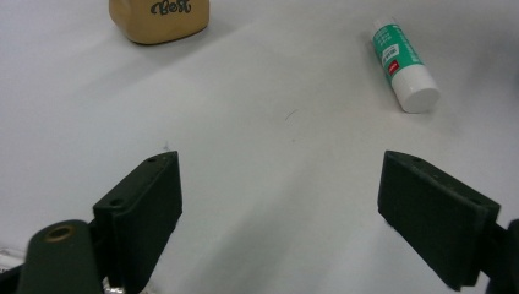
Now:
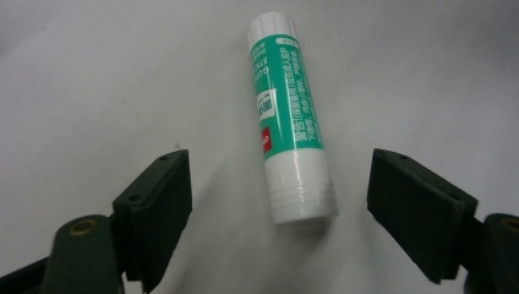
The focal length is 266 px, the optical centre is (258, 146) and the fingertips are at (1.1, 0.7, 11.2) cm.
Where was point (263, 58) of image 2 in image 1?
[386, 33]
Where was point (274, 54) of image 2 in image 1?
[393, 31]
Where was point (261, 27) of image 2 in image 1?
[381, 21]
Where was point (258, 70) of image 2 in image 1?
[384, 39]
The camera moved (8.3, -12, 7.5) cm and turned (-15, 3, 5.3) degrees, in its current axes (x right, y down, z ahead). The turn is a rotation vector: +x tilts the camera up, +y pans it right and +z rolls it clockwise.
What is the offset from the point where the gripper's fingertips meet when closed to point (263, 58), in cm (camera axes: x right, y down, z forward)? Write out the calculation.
Match in image 1: (386, 33)
Lens distortion: small
Corrected for the turn = (386, 33) rotated by (15, -3, -5.3) degrees = (373, -71)
Shift in y = -71 - 58 = -129 px
Pixels from centre = -71 - 146 = -217 px
Depth = (focal length × move down - pixels from centre × move ahead) / shift = (266 × (-12) - (-217) × 7.5) / (-129) = (-3192 - (-1627.5)) / (-129) = -1564.5 / (-129) = 12.1 cm
Right of the camera = (x - centre x) × depth / focal length = (263 - 258) × 12.1 / 266 = 0.2 cm
Down from the camera = (y - centre y) × depth / focal length = (58 - 146) × 12.1 / 266 = -4.0 cm
From the fingertips = (right, down, depth) - fingertips = (0.2, -4.0, 12.1) - (1.1, 0.7, 11.2) = (-0.9, -4.7, 0.9) cm
Between the fingers? no
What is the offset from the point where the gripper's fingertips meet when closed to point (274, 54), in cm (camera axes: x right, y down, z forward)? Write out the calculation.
Match in image 1: (393, 31)
Lens distortion: small
Corrected for the turn = (393, 31) rotated by (15, -3, -5.3) degrees = (381, -74)
Shift in y = -74 - 54 = -128 px
Pixels from centre = -74 - 146 = -220 px
Depth = (focal length × move down - pixels from centre × move ahead) / shift = (266 × (-12) - (-220) × 7.5) / (-128) = (-3192 - (-1650)) / (-128) = -1542 / (-128) = 12.0 cm
Right of the camera = (x - centre x) × depth / focal length = (274 - 258) × 12.0 / 266 = 0.7 cm
Down from the camera = (y - centre y) × depth / focal length = (54 - 146) × 12.0 / 266 = -4.2 cm
From the fingertips = (right, down, depth) - fingertips = (0.7, -4.2, 12.0) - (1.1, 0.7, 11.2) = (-0.4, -4.9, 0.8) cm
Between the fingers? no
